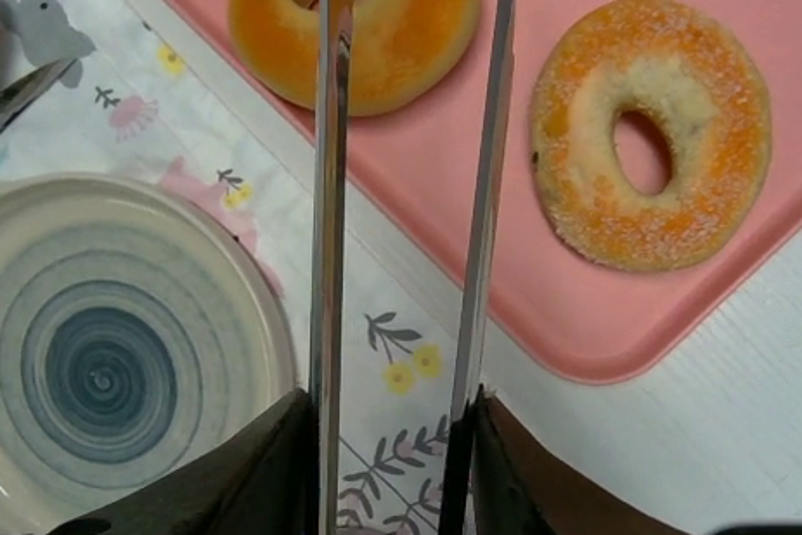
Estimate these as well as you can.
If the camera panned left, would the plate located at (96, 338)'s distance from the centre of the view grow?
No.
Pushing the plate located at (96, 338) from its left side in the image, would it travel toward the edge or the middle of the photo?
The middle.
